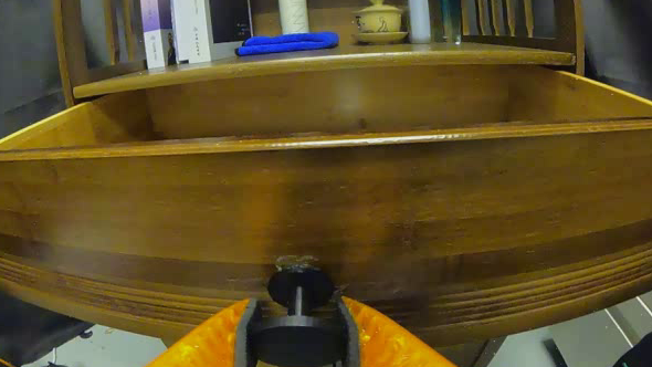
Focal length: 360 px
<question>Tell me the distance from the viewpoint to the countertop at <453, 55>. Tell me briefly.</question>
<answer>It's about 0.289 meters away.</answer>
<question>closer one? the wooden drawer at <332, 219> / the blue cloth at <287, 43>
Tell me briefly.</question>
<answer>It looks like the wooden drawer is nearer.</answer>
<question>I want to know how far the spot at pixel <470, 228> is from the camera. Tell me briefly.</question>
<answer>Close to 0.147 meters.</answer>
